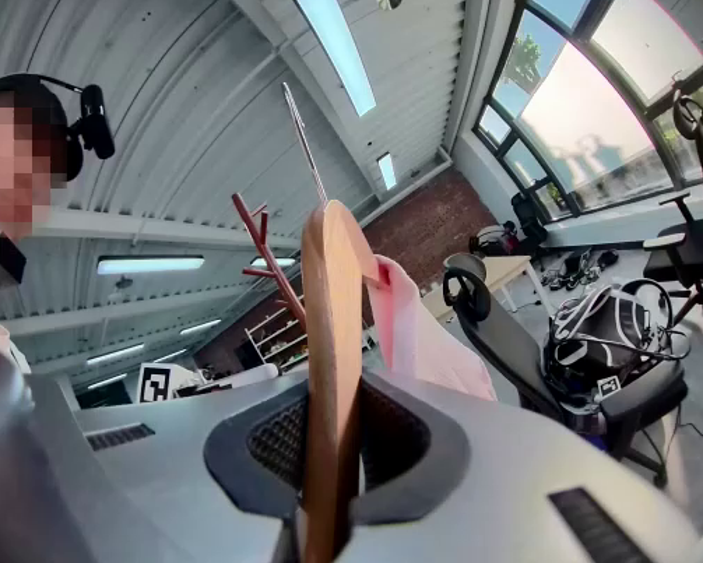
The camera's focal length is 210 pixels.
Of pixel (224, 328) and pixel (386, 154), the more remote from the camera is pixel (224, 328).
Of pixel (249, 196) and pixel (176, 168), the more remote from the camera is pixel (249, 196).
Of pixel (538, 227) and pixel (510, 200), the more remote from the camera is pixel (510, 200).
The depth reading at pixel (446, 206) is 14.4 ft.
